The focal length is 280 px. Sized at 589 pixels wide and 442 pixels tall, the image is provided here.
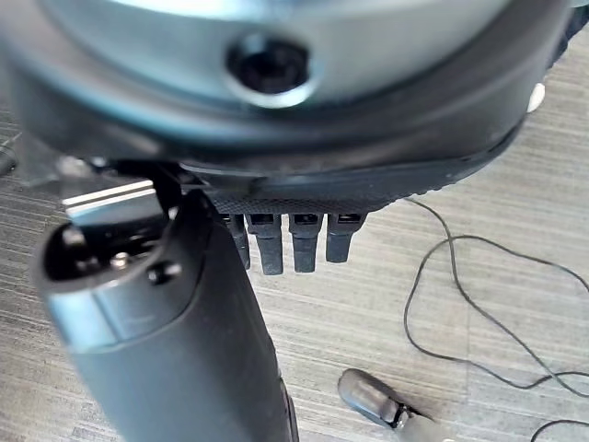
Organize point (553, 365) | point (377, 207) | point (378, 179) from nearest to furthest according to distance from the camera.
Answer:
point (378, 179) < point (377, 207) < point (553, 365)

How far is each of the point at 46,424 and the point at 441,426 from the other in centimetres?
86.0

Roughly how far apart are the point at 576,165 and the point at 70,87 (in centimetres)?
98.9

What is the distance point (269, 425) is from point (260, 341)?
0.093 feet

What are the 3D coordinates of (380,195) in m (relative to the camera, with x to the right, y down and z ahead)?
(0.024, -0.010, 0.078)

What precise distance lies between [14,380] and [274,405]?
3.084ft

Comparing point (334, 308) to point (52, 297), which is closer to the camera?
point (52, 297)

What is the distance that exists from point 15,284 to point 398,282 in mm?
976

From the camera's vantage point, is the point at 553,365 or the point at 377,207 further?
the point at 553,365

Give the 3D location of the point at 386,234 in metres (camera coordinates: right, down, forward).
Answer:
(0.219, 0.007, 0.655)

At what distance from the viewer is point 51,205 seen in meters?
0.77

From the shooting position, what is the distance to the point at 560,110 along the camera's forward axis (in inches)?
28.06

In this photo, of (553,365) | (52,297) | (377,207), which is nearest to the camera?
(52,297)

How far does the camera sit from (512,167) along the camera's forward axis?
26.88 inches

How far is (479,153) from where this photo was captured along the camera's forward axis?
6.5cm

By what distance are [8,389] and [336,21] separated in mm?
1018

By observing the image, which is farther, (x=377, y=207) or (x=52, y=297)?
(x=377, y=207)

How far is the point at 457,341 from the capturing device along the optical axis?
58.9 centimetres

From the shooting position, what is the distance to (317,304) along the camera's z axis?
62.4cm

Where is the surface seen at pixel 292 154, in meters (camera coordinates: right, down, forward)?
(0.000, -0.015, 0.054)

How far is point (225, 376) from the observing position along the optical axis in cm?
6.1

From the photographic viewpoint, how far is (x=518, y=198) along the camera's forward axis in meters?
0.67

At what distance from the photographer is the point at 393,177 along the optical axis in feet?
0.22
